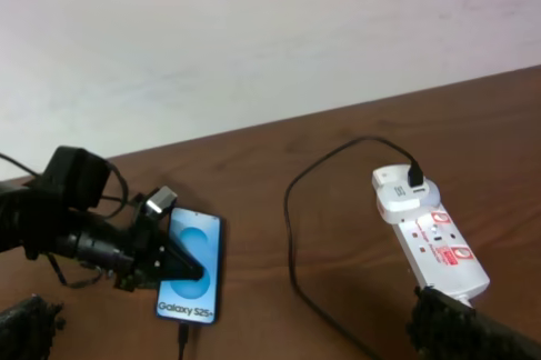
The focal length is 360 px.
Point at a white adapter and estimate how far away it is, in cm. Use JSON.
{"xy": [447, 268], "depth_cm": 39.3}
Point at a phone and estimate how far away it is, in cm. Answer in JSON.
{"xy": [186, 296], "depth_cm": 44.4}
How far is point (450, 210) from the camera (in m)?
0.469
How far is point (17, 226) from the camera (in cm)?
34.8
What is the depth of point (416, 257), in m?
0.414
